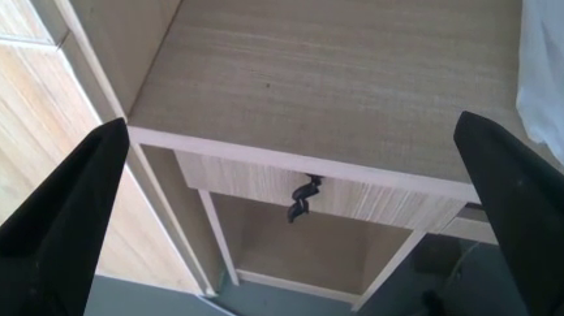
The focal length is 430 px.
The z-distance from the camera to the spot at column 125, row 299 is 89.6 cm.
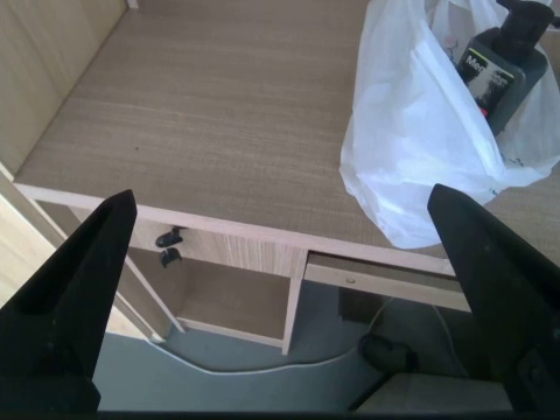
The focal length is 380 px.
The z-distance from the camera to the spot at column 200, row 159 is 37.6 cm.
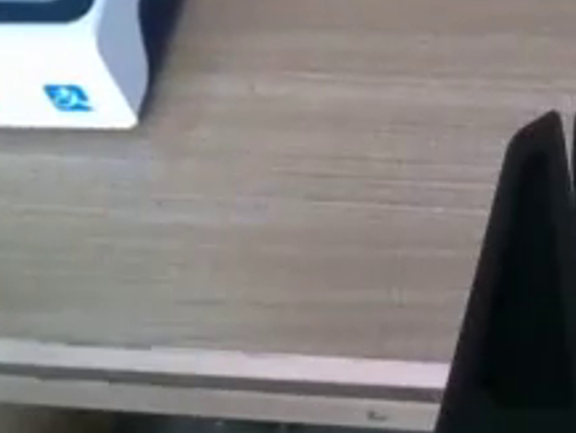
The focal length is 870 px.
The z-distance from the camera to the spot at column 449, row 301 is 34.5 cm.
